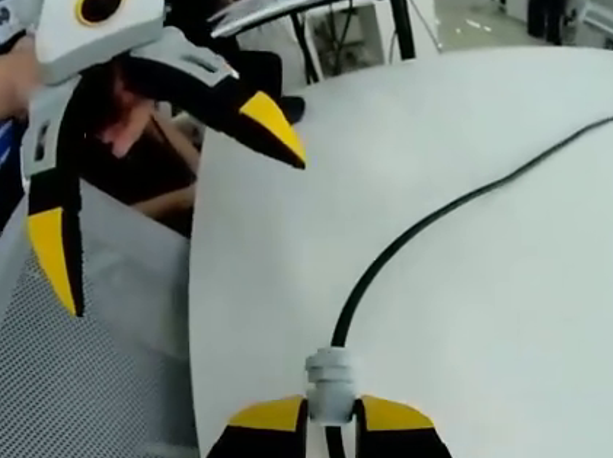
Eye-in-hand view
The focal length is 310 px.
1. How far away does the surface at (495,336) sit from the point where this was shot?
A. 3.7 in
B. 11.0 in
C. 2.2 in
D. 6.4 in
D
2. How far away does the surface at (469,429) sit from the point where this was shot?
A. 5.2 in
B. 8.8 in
A
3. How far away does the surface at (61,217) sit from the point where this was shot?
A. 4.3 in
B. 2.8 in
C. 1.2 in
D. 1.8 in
A
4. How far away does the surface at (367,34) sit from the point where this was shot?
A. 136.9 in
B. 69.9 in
B
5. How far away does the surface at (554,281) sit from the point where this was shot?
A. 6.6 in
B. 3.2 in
A
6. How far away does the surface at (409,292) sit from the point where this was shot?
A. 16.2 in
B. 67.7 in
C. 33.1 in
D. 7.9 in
D
